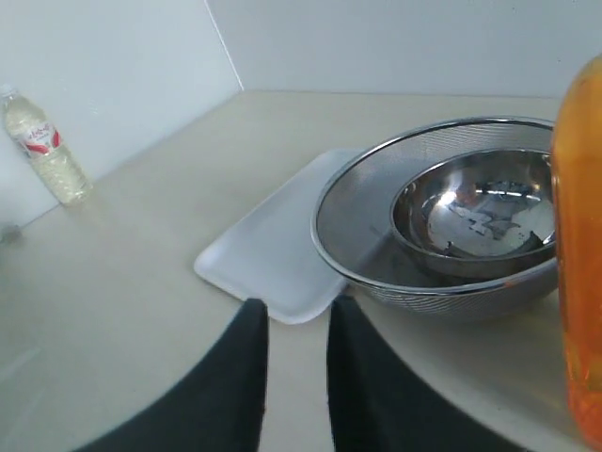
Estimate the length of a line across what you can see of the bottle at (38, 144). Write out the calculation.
True span ≈ 6.1 cm
Endpoints: (25, 154), (57, 131)
Span in the image = √((57 - 25)² + (154 - 131)²) = 39 px
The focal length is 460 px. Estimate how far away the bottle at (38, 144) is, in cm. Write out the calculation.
Depth = focal length × true span / span in the image = 460 × 6.1 / 39 = 71.9 cm
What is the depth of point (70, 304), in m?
0.559
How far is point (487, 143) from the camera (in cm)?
41.7
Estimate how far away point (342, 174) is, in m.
0.436
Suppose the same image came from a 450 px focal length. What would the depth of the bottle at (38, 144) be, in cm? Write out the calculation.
Depth = focal length × true span / span in the image = 450 × 6.1 / 39 = 70.4 cm
